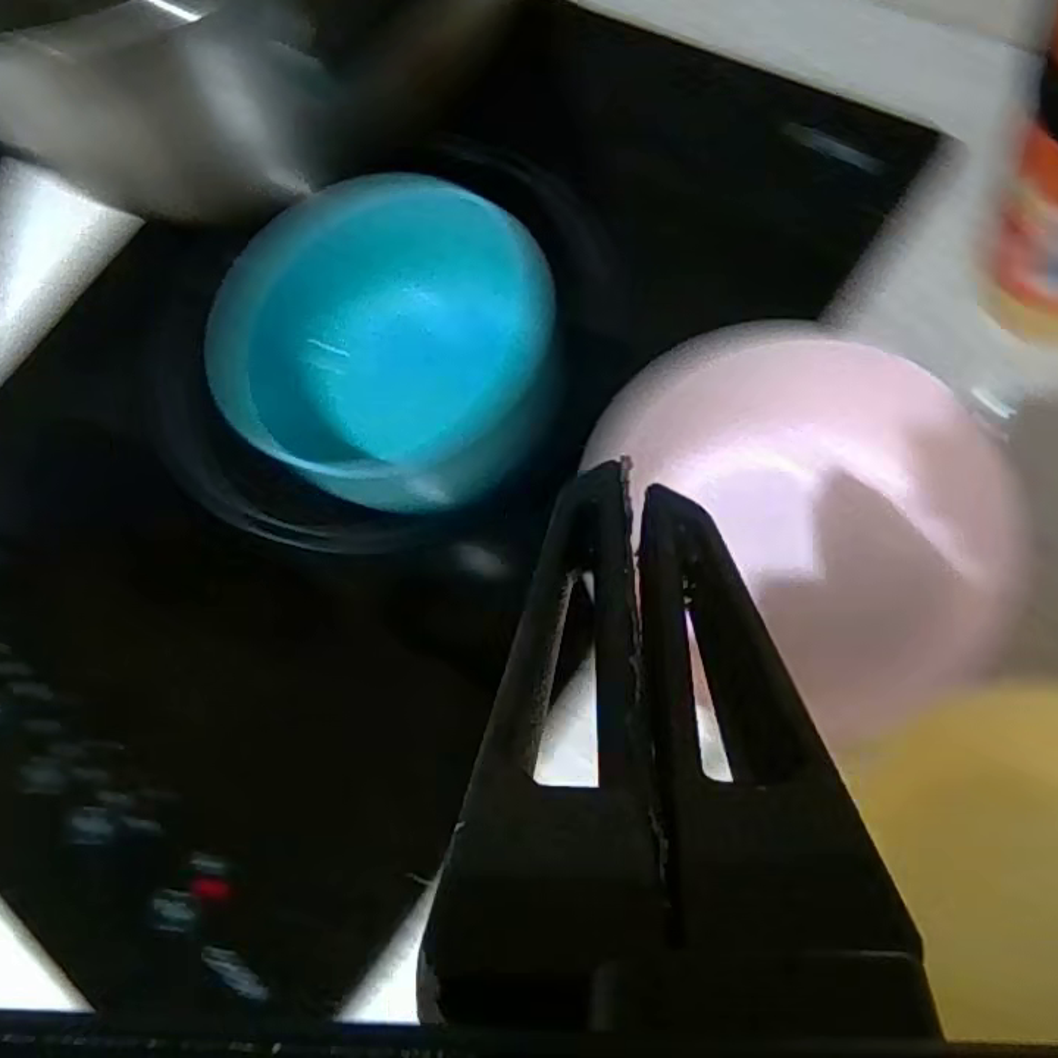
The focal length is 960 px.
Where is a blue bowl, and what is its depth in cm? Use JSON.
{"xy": [382, 335], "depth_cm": 35.9}
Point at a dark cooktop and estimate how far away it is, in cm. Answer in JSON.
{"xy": [77, 707], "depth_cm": 34.9}
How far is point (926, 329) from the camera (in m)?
0.323
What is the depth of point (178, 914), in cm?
31.7
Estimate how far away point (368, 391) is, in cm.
35.3
